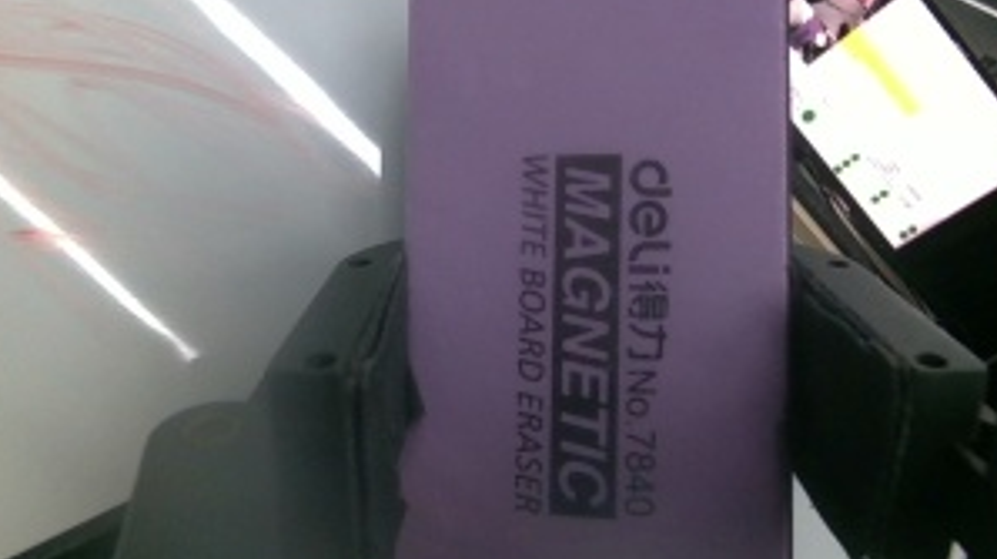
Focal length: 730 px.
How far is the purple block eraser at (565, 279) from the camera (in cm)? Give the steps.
Physical size ≈ 4.4 cm
Edges: (409, 279), (784, 279)
Size in pixels = 784 - 409 = 375 px
Distance = focal length · physical size / size in pixels = 730 · 4.4 / 375 = 8.6 cm
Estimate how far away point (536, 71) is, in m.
0.084
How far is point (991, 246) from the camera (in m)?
1.583
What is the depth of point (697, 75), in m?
0.082
